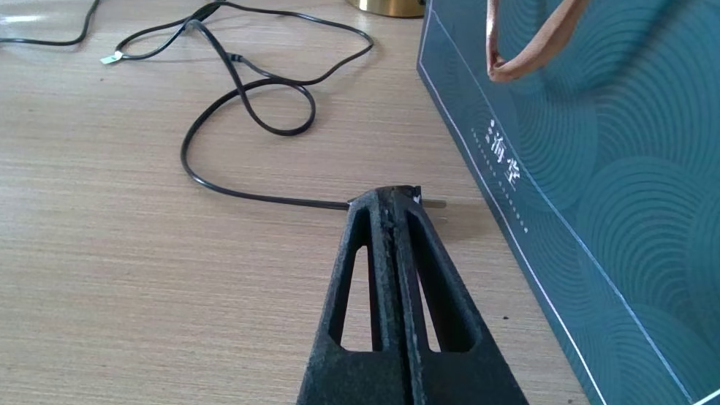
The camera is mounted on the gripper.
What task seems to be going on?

Handling a black cable

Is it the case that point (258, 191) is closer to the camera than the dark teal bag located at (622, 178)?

no

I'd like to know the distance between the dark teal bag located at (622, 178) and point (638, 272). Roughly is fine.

around 0.04 metres

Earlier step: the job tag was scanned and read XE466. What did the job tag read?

XE466

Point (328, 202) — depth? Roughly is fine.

around 0.29 metres

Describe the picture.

A black gripper holds the end of a thin black cable above a light wood surface, with a patterned teal bag on the right.

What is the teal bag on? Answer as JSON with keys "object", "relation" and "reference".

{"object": "teal bag", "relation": "on", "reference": "wooden table"}

